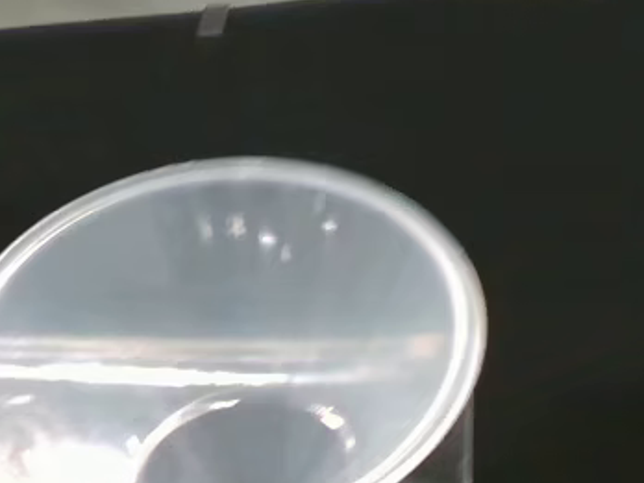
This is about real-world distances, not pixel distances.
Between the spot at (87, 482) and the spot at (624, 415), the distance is 12 in.
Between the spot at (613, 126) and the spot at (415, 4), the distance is 8 in.
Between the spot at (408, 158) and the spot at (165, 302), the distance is 16 in.
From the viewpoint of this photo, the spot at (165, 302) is 9 in away.
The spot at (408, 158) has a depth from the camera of 25 in.
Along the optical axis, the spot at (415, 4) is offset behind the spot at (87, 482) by 22 in.
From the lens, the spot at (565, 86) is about 27 in away.
